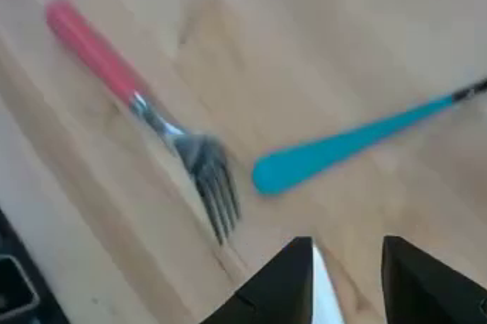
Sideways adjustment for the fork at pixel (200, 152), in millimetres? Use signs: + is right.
-68
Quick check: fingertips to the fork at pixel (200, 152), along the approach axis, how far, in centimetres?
12.7
